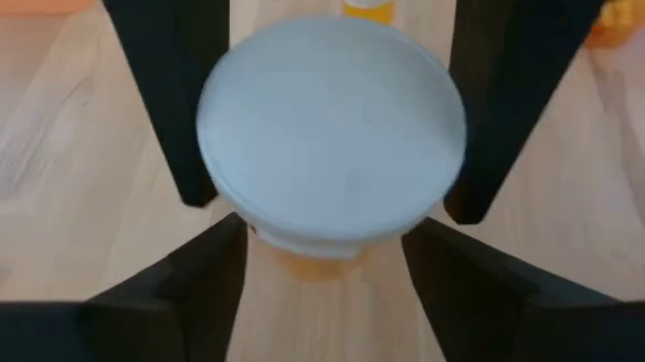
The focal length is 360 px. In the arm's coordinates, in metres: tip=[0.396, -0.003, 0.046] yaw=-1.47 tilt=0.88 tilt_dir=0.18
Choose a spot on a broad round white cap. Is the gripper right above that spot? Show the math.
Broad round white cap: pixel (331, 124)
Going straight down, the gripper lands at: (327, 229)
Error right in the picture ≈ 0.002 m
Error up in the picture ≈ -0.003 m
Picture right, in the arm's axes = (cos(yaw), sin(yaw)) = (cos(-1.47), sin(-1.47)) = (0.101, -0.995)
Picture up, in the arm's axes = (-sin(yaw), cos(yaw)) = (0.995, 0.101)
Move = error right × picture right + error up × picture up = 0.002 × (0.101, -0.995) + (-0.003) × (0.995, 0.101) = (-0.003, -0.002) m
Goal = tip + move = (0.396, -0.003) + (-0.003, -0.002) = (0.393, -0.005) m
Length of the move = √((-0.003)² + (-0.002)²) = 0.004 m
Lined up (within 0.02 m)? 0.004 < 0.02, so yes
